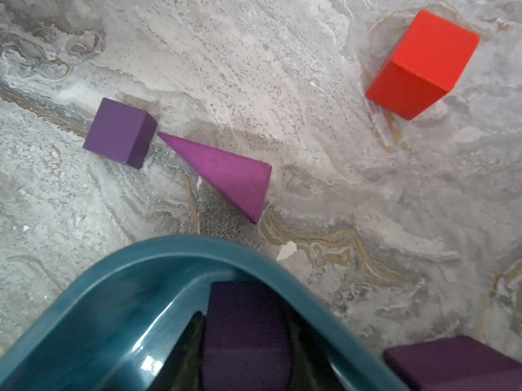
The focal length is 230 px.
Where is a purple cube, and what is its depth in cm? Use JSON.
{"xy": [120, 133], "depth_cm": 13.0}
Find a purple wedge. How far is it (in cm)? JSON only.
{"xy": [230, 173], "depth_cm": 12.2}
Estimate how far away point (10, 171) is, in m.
0.150
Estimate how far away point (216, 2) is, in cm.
15.5
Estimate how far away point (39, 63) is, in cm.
16.1
